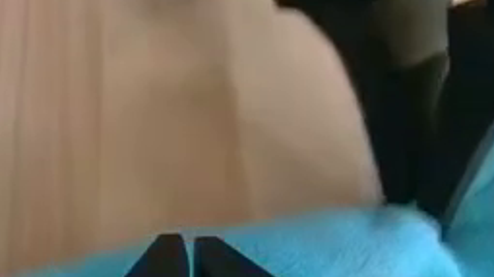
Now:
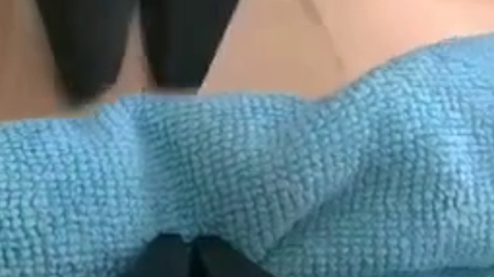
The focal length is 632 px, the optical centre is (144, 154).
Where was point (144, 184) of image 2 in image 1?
out of view
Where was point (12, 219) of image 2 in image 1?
out of view
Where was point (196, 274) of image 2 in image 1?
on the gripper
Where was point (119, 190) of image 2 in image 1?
out of view
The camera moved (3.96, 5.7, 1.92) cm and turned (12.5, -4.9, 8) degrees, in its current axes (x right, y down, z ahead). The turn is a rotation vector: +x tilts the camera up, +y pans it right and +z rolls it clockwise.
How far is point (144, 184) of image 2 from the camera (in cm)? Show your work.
In image 1: out of view, so can't triangulate
Depth: about 10.5 cm
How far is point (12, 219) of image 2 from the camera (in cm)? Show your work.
In image 1: out of view, so can't triangulate
Depth: about 9.7 cm
